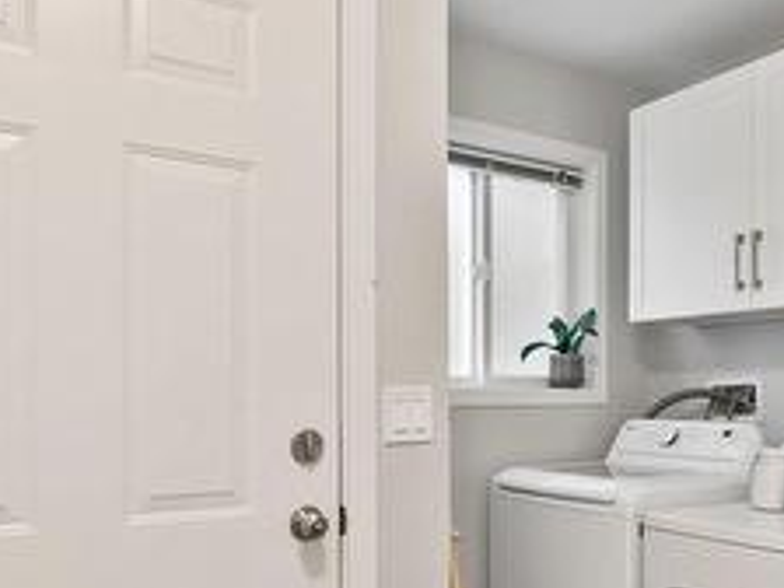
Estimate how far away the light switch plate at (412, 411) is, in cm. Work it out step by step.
Opposite edges: (409, 385), (409, 444)
Actual span ≈ 11.8 cm
Apparent span = 444 - 385 = 59 px
Focal length ≈ 860 px
Distance = focal length * actual span / apparent span = 860 * 11.8 / 59 = 172.0 cm
